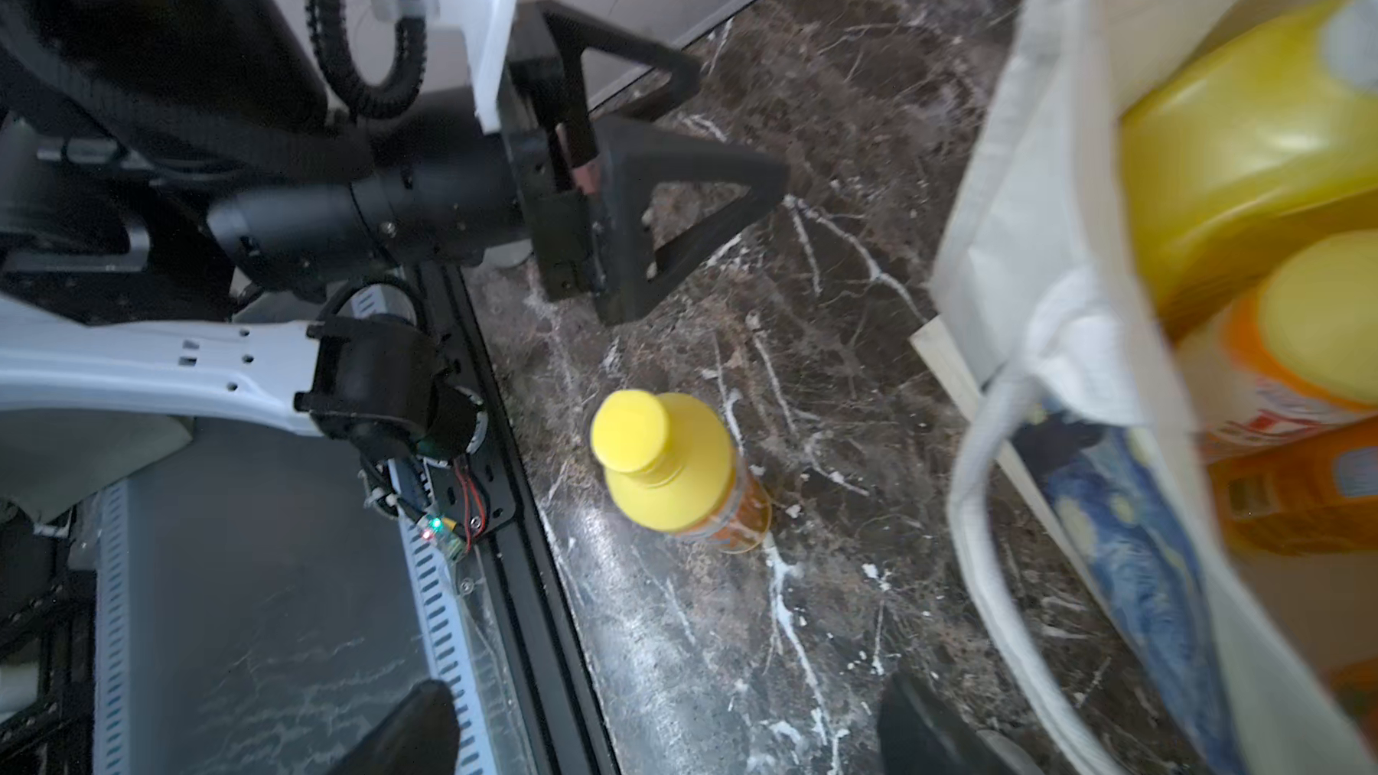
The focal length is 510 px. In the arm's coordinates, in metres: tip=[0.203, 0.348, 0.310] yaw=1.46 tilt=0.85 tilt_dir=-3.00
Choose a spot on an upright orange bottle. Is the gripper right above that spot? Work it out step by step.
Upright orange bottle: at (677, 474)
Where the gripper would land: (779, 640)
Error right in the picture ≈ -0.019 m
Error up in the picture ≈ 0.060 m
Picture right, in the arm's axes = (cos(yaw), sin(yaw)) = (cos(1.46), sin(1.46)) = (0.111, 0.994)
Picture up, in the arm's axes = (-sin(yaw), cos(yaw)) = (-0.994, 0.111)
Move = error right * picture right + error up * picture up = -0.019 * (0.111, 0.994) + 0.060 * (-0.994, 0.111) = (-0.062, -0.012) m
Target = tip + move = (0.203, 0.348) + (-0.062, -0.012) = (0.141, 0.336) m
Distance to move = sqrt((-0.062)^2 + (-0.012)^2) = 0.063 m
Lined up (within 0.02 m)? 0.063 >= 0.02, so no
